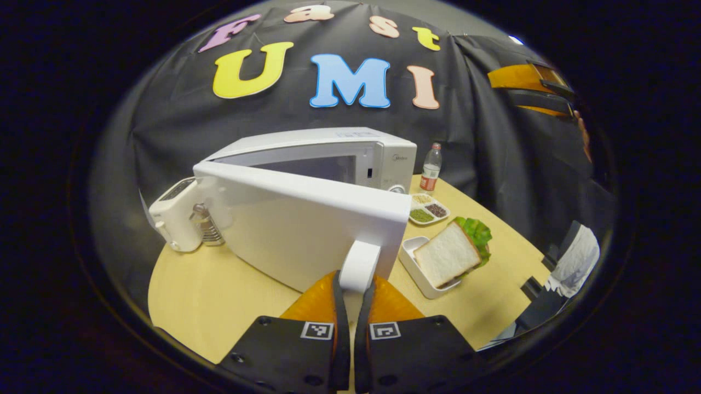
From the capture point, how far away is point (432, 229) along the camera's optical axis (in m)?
0.49

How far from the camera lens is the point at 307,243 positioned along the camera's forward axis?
16.2 cm

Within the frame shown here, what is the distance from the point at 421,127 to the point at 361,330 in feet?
3.01

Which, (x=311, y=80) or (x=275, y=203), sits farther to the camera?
(x=311, y=80)

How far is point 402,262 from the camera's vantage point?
0.37 m

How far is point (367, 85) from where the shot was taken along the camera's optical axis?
1.974ft

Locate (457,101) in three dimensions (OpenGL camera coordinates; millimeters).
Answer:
(612, 644, -708)

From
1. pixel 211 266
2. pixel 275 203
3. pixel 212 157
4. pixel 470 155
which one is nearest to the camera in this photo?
pixel 275 203

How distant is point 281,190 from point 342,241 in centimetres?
7.0

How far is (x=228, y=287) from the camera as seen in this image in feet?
0.90

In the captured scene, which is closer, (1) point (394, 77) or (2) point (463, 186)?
(1) point (394, 77)

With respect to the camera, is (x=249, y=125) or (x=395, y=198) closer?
(x=395, y=198)

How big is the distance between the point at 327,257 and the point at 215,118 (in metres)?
0.71

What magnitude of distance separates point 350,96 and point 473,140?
80.2 centimetres

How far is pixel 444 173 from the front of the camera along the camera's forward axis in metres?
0.89

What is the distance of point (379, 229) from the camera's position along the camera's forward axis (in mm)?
121

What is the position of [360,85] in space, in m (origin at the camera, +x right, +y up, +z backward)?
(0.040, 0.558, -0.593)

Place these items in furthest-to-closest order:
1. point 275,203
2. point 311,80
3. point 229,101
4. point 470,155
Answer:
point 470,155 > point 311,80 > point 229,101 > point 275,203

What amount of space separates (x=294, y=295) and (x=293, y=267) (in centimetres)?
14.7

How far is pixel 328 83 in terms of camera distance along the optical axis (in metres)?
0.56

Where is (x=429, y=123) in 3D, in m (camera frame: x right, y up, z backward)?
(0.402, 0.446, -0.755)

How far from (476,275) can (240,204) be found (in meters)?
0.51

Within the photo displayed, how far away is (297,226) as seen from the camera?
0.504ft
